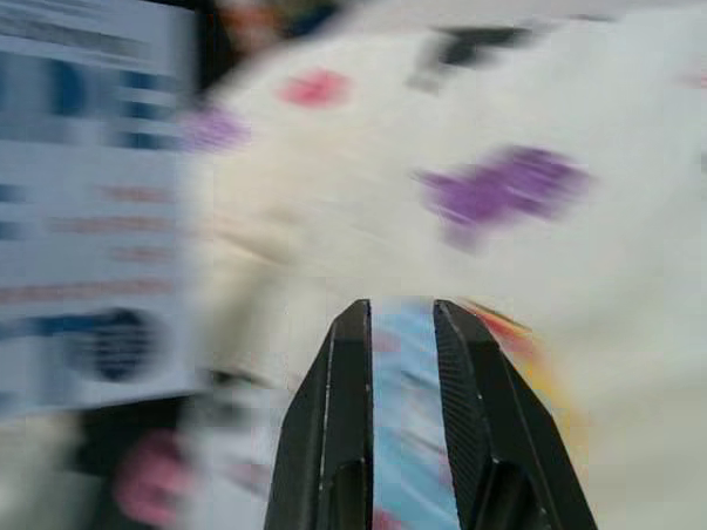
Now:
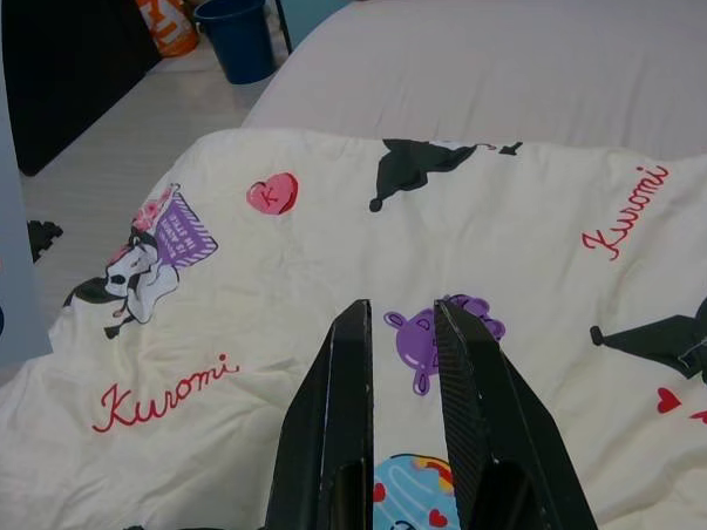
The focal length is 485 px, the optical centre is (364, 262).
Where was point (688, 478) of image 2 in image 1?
out of view
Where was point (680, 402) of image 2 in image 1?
out of view
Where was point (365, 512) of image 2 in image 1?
on the gripper
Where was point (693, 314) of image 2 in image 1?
out of view
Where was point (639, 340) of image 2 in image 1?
out of view
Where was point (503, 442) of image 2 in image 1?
on the gripper
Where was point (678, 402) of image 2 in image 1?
out of view
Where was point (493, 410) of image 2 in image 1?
on the gripper
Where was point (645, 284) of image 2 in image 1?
out of view
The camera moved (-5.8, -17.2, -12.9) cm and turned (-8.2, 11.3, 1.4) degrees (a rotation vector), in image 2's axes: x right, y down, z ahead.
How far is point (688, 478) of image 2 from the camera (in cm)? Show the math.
In image 1: out of view, so can't triangulate
Estimated depth ~ 36.0 cm
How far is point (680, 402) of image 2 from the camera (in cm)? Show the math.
In image 1: out of view, so can't triangulate
Estimated depth ~ 39.8 cm
